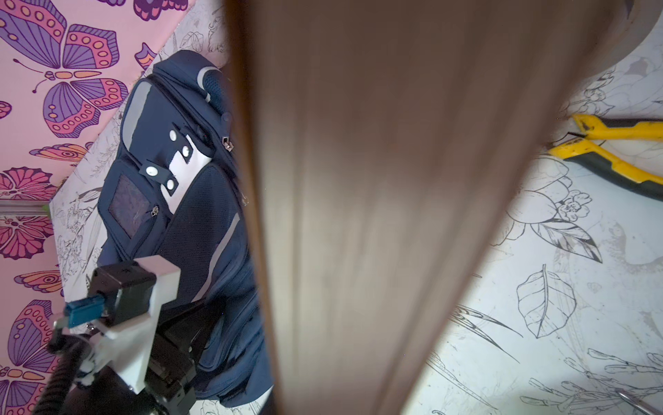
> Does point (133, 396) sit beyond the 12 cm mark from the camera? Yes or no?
Yes.
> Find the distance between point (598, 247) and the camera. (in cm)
About 19.0 cm.
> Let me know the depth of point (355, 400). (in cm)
Close to 5.9 cm.
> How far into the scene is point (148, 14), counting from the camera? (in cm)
About 43.6 cm from the camera.
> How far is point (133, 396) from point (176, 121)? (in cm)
Close to 28.9 cm.
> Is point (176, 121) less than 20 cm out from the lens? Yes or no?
No.
